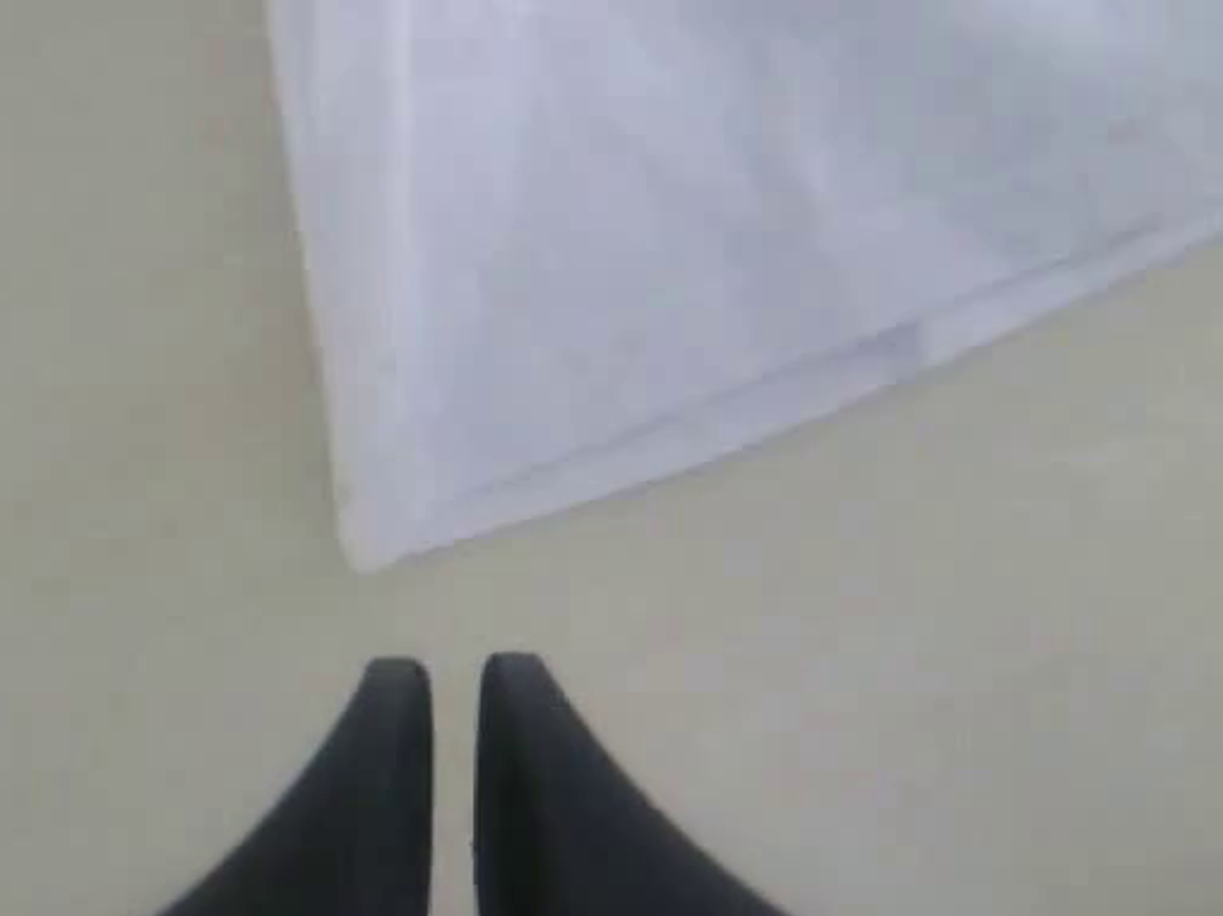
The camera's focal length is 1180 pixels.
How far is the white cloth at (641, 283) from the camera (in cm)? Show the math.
Physical size ≈ 15.2 cm
Edge pixels: (311, 283), (1106, 283)
Apparent size = 1106 − 311 = 795 px
Distance from the camera = focal length × physical size / apparent size = 1180 × 15.2 / 795 = 22.6 cm
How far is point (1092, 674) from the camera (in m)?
0.240
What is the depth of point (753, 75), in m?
0.207
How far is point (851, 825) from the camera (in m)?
0.233
